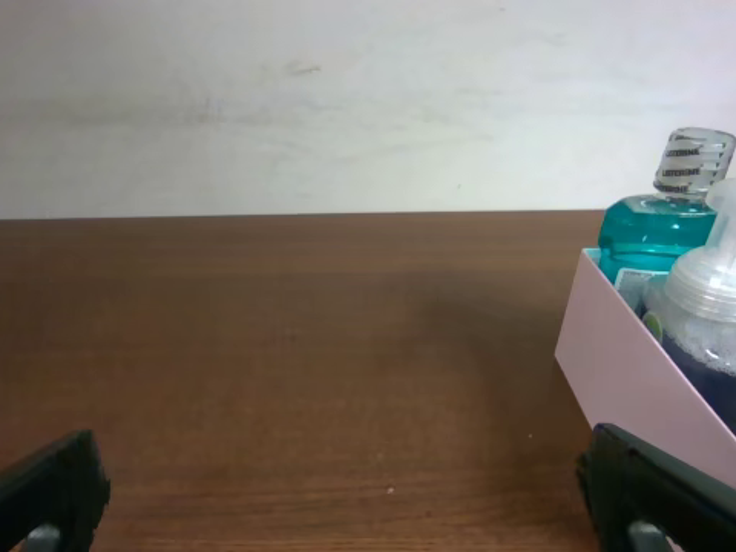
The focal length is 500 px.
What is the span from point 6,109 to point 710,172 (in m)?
0.659

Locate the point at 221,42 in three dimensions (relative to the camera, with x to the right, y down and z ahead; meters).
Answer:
(-0.155, -0.247, 0.519)

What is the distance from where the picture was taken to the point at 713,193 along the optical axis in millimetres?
238

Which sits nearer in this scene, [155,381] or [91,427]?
[91,427]

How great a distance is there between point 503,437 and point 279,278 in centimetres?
25.9

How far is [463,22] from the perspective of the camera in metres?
0.524

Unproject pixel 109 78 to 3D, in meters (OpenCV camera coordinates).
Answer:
(-0.283, -0.215, 0.529)

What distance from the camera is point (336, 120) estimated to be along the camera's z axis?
566mm

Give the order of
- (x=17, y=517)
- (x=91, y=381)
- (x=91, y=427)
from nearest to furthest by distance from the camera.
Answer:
(x=17, y=517) < (x=91, y=427) < (x=91, y=381)

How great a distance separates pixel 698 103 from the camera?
1.896ft

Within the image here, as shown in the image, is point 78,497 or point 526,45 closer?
point 78,497

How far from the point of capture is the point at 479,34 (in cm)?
53.0

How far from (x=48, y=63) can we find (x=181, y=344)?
36.7cm

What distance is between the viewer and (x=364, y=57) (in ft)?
1.755

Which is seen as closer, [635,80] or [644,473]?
[644,473]

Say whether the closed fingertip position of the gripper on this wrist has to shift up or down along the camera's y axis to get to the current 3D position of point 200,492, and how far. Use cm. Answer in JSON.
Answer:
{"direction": "down", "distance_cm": 8.8}

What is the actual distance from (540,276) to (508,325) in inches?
3.84

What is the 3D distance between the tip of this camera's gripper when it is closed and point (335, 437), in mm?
228

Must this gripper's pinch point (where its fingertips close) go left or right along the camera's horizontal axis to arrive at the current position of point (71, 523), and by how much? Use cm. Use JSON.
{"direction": "left", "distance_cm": 4.6}

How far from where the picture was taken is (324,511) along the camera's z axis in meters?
0.268

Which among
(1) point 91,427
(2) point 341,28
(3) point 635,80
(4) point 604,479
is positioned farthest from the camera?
(3) point 635,80

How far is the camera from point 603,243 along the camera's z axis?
0.318 metres

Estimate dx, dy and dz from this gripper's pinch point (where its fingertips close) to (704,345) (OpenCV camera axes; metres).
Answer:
(0.166, -0.001, 0.148)

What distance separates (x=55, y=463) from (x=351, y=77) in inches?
20.85

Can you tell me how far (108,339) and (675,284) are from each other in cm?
39.5

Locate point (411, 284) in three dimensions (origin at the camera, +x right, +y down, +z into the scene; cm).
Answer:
(4.1, 0.8, 47.4)

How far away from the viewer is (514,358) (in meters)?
0.383
